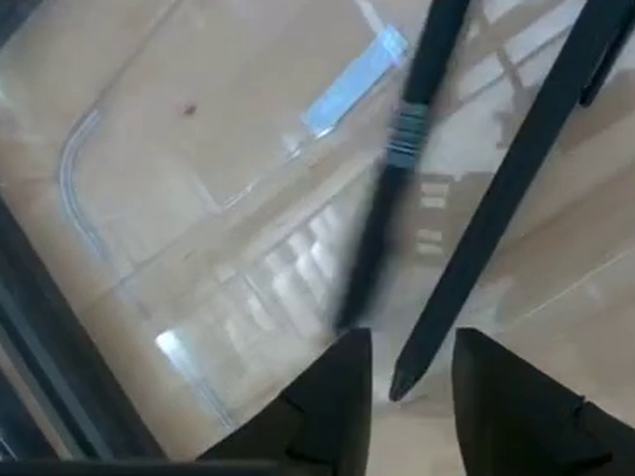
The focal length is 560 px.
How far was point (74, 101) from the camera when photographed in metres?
0.22

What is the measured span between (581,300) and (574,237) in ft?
0.06

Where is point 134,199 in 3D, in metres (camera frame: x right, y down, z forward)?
(-0.068, -0.014, 0.215)

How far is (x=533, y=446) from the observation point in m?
0.06

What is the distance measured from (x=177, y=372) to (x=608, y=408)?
15.7cm

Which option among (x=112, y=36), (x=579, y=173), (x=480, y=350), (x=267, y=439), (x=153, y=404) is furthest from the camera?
(x=153, y=404)

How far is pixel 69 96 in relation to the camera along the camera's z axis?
21.7cm

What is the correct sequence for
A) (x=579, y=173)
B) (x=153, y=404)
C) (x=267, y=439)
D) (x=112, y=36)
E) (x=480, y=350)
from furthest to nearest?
1. (x=153, y=404)
2. (x=112, y=36)
3. (x=579, y=173)
4. (x=480, y=350)
5. (x=267, y=439)

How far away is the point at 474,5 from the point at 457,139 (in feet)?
0.12

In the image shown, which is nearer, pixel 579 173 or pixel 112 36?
pixel 579 173

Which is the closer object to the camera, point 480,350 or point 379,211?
point 480,350

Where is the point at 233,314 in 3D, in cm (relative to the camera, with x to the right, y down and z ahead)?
(-3.0, 2.8, 20.6)

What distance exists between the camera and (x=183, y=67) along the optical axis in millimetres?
196

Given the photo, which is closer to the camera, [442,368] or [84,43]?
[442,368]

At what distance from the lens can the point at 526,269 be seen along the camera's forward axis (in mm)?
163

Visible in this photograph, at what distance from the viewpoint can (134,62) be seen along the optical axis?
20.4 centimetres

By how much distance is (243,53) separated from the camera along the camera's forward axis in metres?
0.19

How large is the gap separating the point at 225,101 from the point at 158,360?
0.10 m

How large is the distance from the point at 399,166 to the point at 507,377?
0.10 meters

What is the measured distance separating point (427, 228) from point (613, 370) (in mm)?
71

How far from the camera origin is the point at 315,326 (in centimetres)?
19.4

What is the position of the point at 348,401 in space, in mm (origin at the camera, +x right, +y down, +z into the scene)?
(4, 22, 73)

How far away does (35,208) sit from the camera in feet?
0.77
